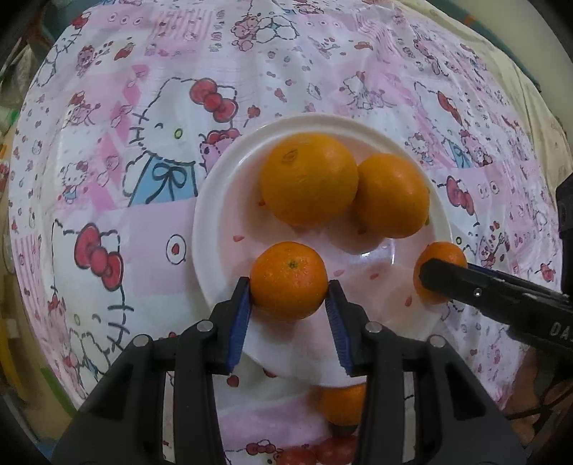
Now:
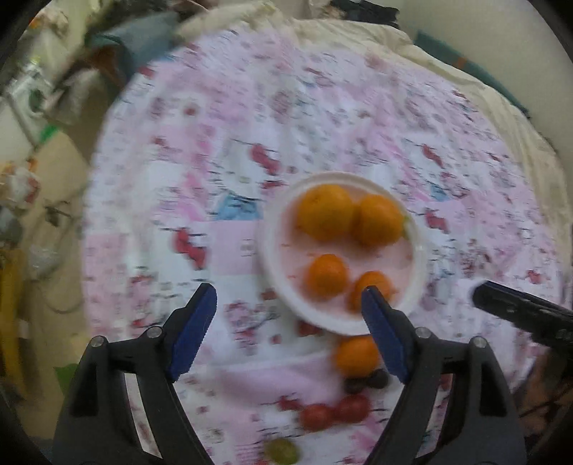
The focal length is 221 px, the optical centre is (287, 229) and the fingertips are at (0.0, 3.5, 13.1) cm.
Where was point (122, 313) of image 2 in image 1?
[53, 343]
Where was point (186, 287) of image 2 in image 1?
[96, 321]
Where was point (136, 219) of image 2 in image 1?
[46, 217]
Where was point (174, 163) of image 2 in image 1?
[88, 125]
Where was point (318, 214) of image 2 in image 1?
[292, 182]
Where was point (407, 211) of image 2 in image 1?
[428, 179]
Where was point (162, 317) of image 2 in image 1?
[83, 359]
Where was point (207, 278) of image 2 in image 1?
[121, 303]
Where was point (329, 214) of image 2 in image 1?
[312, 181]
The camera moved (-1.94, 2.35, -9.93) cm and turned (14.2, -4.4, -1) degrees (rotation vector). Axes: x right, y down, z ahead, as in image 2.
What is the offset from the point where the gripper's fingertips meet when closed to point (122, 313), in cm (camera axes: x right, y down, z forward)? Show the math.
Match in image 1: (53, 343)
Lens distortion: too large to triangulate
Depth ≈ 16.8 cm
Right of the camera ≈ -17.0 cm
Down from the camera ≈ 8.6 cm
From the fingertips = (right, down, depth) - fingertips = (-17.0, 8.6, 16.8) - (0.0, 3.5, 13.1) = (-17.0, 5.1, 3.7) cm
If I closed now, would that point be between the fingertips? no
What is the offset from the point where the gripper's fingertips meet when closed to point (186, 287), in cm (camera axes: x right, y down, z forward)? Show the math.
Match in image 1: (96, 321)
Lens distortion: too large to triangulate
Depth ≈ 18.3 cm
Right of the camera ≈ -9.3 cm
Down from the camera ≈ 5.3 cm
From the fingertips = (right, down, depth) - fingertips = (-9.3, 5.3, 18.3) - (0.0, 3.5, 13.1) = (-9.3, 1.8, 5.2) cm
If I closed now, would that point be between the fingertips? no
